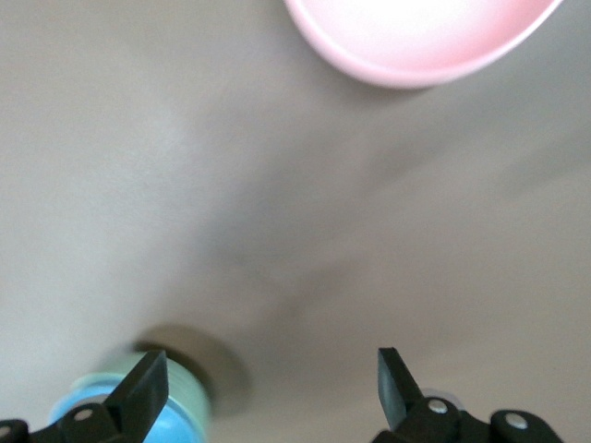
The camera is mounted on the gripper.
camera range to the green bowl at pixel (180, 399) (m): 0.32
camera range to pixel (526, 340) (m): 0.29
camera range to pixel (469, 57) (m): 0.19
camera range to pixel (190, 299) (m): 0.33
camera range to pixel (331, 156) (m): 0.26
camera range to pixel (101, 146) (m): 0.28
